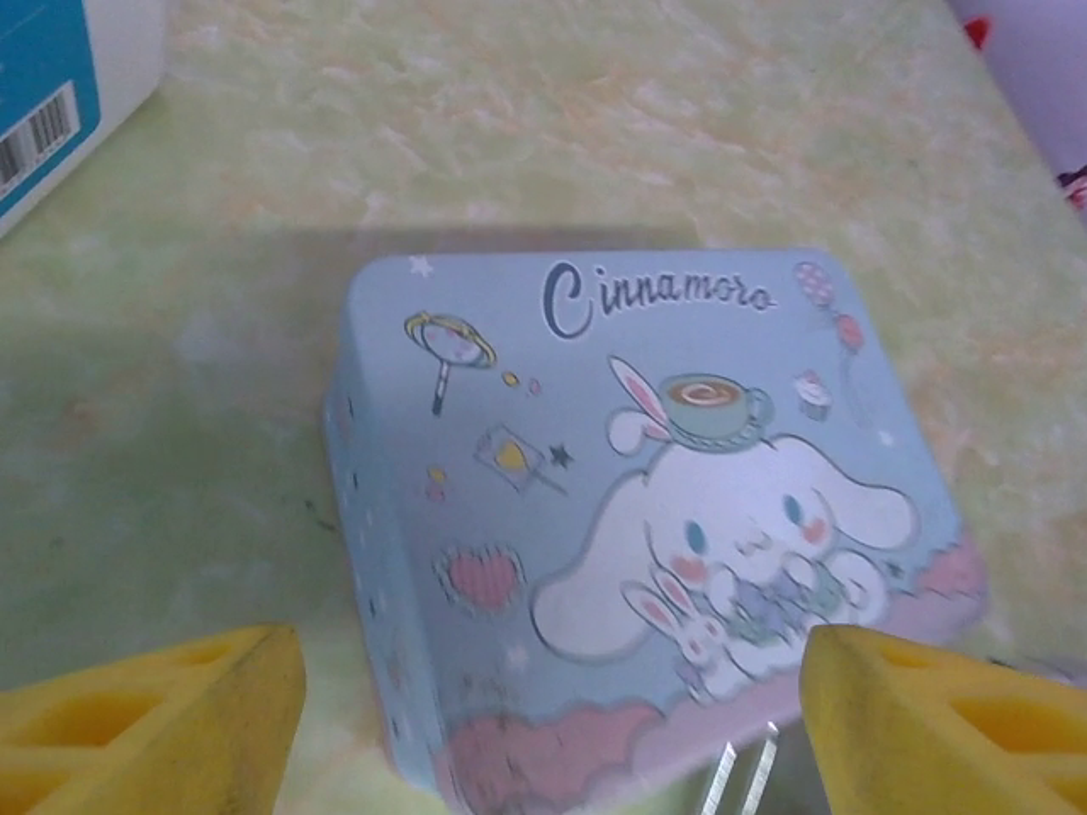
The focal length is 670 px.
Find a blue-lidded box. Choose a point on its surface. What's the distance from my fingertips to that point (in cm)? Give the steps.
Where the fingertips would meet: pixel (551, 615), depth ~ 9.5 cm
Blue-lidded box: pixel (624, 467), depth ~ 16.5 cm
Forward = object depth - fingertip depth = 16.5 - 9.5 = 7.0 cm
Right of the fingertips ~ 1.9 cm
Down from the fingertips ~ -1.5 cm
Total distance = sqrt(forward**2 + right**2 + down**2) = sqrt(7.0**2 + 1.9**2 + (-1.5)**2) = 7.4 cm
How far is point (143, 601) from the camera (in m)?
0.176
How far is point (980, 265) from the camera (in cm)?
42.8
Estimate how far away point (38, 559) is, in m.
0.170
